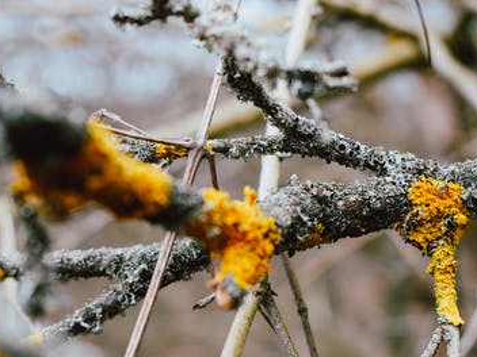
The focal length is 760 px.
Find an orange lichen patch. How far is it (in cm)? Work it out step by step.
Pixel: (95, 180)
Endpoints: (18, 177), (171, 184)
Size in the image = √((171 - 18)² + (184 - 177)²) = 153 px
Actual size ≈ 4.5 cm
Depth = focal length · actual size / size in the image = 760 · 4.5 / 153 = 22.4 cm
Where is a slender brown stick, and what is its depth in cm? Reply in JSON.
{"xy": [309, 337], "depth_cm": 34.6}
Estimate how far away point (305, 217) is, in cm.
28.2
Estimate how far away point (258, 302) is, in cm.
32.3
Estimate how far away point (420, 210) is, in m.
0.31
